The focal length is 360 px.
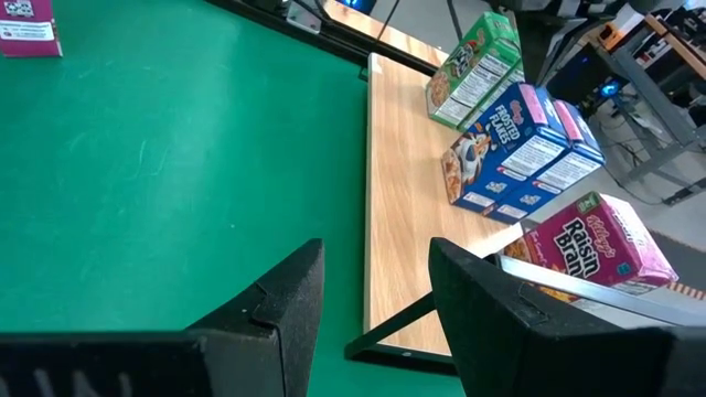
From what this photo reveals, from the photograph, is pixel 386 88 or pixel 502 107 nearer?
pixel 502 107

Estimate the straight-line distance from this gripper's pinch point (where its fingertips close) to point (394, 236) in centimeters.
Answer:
22.2

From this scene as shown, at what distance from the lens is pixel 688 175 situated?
9.475ft

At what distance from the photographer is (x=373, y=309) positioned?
27.8cm

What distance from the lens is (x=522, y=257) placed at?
33.0 cm

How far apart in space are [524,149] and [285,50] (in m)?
0.350

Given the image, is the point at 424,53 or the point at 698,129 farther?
the point at 698,129

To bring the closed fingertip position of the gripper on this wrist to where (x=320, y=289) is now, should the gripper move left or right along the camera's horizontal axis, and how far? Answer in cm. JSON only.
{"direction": "left", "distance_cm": 1.8}

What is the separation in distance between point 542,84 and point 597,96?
10.468 feet

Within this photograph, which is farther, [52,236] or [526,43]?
[526,43]

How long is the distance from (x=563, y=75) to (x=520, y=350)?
3.683 m

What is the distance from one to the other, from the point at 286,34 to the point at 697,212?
12.567 feet

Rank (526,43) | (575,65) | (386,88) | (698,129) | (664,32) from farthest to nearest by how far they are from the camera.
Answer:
(575,65) > (664,32) > (698,129) > (386,88) > (526,43)

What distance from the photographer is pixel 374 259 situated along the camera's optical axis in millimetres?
305

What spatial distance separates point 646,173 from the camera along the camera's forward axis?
272.0 centimetres

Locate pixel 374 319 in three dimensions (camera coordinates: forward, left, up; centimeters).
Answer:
(27.3, -1.9, -9.3)

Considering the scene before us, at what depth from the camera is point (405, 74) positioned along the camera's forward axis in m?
0.508

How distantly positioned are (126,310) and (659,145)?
11.632 ft

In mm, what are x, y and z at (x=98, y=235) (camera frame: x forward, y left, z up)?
(268, 189, -29)

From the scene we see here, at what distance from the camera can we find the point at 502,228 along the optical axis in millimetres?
398

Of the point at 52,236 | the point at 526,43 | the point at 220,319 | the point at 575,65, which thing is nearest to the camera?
the point at 220,319

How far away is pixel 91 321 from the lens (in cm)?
23.5

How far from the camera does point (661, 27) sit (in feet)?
8.696

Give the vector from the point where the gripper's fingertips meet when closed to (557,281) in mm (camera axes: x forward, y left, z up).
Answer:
(64, -91, -23)

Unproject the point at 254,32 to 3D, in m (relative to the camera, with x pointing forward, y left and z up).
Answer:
(0.497, 0.133, 0.230)

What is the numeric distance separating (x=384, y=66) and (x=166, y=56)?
0.898 feet

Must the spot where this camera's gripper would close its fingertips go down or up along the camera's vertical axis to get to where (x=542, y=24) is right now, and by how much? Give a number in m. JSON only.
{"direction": "up", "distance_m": 0.167}
